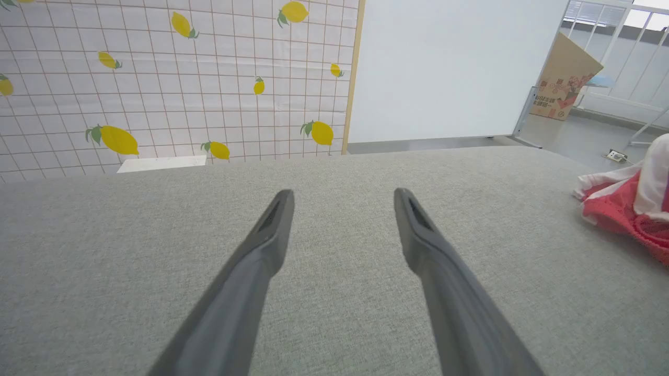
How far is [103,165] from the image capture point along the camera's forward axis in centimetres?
71.1

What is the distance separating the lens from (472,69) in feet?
3.700

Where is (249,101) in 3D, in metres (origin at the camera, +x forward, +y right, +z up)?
(0.753, -0.246, 0.227)

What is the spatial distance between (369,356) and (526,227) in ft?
0.733

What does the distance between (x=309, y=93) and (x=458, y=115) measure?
818 mm

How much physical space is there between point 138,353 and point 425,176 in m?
0.327

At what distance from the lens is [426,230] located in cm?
8.9

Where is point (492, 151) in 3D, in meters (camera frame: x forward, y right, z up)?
(0.475, 0.301, 0.050)

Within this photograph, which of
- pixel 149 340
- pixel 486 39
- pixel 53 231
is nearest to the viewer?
pixel 149 340

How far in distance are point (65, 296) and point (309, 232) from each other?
0.171 meters

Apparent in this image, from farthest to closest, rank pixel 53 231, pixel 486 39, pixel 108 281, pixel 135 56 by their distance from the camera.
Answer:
pixel 486 39 → pixel 135 56 → pixel 53 231 → pixel 108 281

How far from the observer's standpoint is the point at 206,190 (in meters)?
0.272

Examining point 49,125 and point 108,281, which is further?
point 49,125

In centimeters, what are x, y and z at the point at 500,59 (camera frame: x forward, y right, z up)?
(115.1, 77.3, 54.6)

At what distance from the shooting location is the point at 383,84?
101.9cm

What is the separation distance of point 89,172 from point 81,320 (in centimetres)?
77.8

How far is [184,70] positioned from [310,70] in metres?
0.339

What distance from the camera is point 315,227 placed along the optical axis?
233mm

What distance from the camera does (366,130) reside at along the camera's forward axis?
1107mm

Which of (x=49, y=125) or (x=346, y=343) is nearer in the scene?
(x=346, y=343)

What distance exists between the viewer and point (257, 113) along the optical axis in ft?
2.550

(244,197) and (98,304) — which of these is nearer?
(98,304)

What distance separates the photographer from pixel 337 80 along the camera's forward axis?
0.803 metres
